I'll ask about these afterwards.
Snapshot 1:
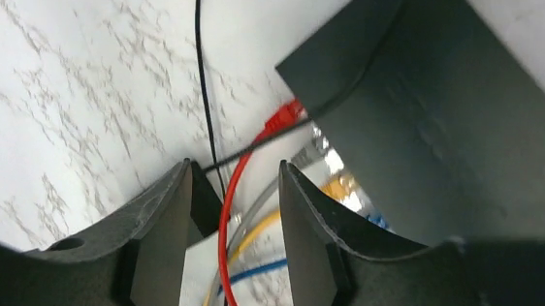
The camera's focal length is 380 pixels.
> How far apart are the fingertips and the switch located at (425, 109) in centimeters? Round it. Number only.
11
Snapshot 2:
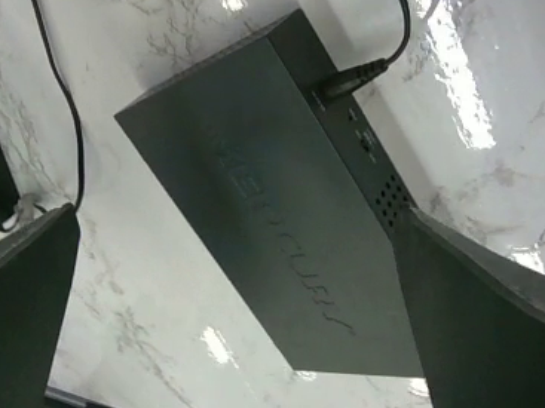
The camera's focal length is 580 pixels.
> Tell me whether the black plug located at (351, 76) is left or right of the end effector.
right
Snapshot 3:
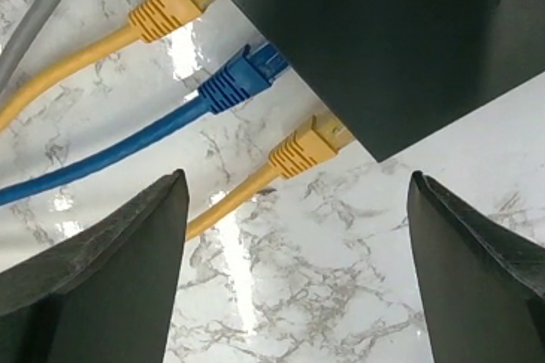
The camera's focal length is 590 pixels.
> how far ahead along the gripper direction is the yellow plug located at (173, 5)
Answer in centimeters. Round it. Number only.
5
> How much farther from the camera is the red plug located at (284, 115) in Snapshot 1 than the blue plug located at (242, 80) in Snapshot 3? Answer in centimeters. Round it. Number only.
7
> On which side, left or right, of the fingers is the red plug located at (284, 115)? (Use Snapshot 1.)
right
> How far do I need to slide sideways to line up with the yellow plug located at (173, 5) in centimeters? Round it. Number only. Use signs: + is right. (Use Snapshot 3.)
-3
